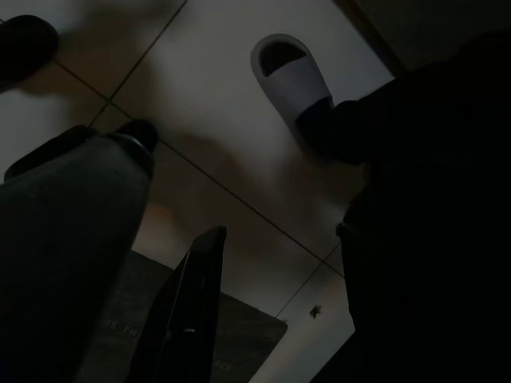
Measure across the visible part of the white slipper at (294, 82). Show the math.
Physical size ≈ 9.9 cm
Endpoints: (269, 100), (318, 67)
Size in the image = sqrt((318 - 269)^2 + (100 - 67)^2) = 59 px
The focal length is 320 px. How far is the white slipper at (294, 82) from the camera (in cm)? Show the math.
Distance from the camera = focal length * physical size / size in the image = 320 * 9.9 / 59 = 53.7 cm
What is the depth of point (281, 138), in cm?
61.6
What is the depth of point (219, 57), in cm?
54.6
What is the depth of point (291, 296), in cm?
73.7
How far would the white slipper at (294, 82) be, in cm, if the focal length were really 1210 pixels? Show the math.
Distance from the camera = focal length * physical size / size in the image = 1210 * 9.9 / 59 = 203.0 cm
